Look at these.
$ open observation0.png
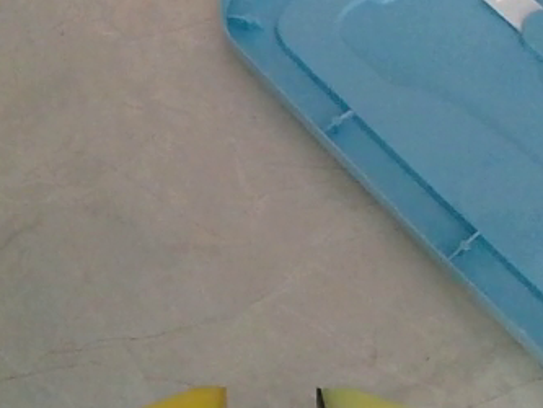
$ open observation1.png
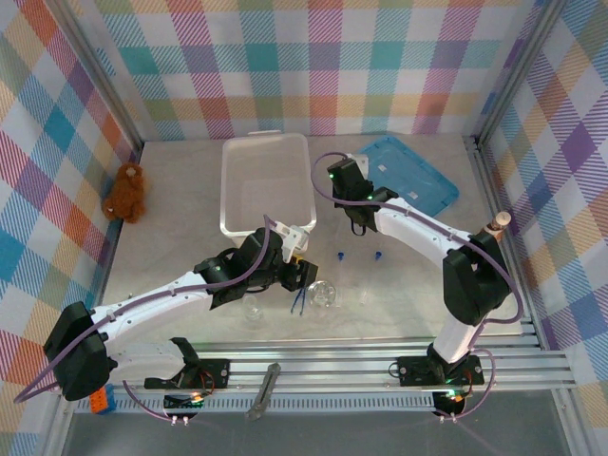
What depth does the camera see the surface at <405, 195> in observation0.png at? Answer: approximately 27.4 cm
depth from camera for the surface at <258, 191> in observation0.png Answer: approximately 27.8 cm
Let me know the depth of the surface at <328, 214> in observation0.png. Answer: approximately 27.4 cm
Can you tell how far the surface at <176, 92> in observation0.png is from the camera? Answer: approximately 29.6 cm
